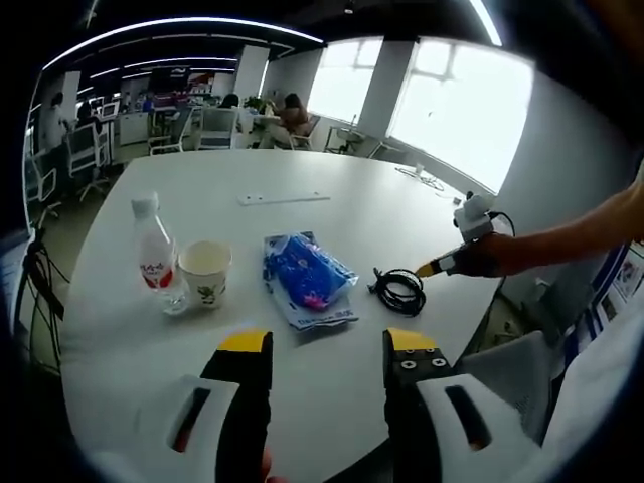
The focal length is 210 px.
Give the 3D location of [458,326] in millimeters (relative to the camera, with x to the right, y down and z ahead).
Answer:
(268, 179, 351)

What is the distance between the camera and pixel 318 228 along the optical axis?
1.694 ft

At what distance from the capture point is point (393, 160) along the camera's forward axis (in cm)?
247.8

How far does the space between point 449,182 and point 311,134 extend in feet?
6.902

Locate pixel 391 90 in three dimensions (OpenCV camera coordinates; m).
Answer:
(0.929, -2.185, 2.439)

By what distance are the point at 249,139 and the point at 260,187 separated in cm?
309.1

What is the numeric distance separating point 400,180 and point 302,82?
4579 millimetres

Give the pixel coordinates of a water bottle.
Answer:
(154, 254)

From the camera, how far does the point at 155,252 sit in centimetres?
17.3

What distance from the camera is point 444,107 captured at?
6.581 ft

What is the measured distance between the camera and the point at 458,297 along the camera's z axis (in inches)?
16.82

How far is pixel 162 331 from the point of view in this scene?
20.5 cm

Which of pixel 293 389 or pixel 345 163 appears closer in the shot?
pixel 293 389

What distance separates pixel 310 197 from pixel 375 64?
336.8 centimetres

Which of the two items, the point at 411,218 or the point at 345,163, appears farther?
the point at 345,163

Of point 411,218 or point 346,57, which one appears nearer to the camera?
point 411,218

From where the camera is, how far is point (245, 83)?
14.033ft

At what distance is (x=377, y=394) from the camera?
22.1cm
